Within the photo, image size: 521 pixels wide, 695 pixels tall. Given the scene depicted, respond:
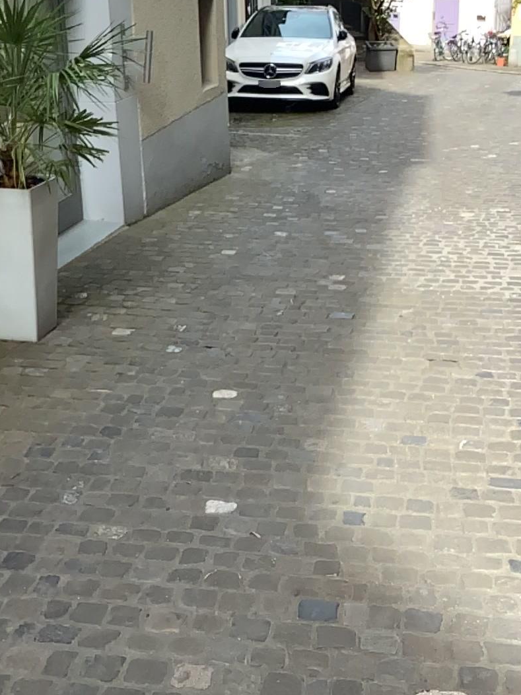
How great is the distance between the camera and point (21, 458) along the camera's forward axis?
11.5ft

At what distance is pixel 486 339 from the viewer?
15.1 feet

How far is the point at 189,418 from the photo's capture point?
3.83 m

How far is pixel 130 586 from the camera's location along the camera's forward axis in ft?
9.12

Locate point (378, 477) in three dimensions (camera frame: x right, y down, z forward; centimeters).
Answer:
(37, 41, 339)

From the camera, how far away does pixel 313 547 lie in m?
2.98

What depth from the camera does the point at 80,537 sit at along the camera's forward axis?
3.02 metres

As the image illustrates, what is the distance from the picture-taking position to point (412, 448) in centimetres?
359

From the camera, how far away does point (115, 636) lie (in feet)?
8.44

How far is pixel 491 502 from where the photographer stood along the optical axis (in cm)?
322
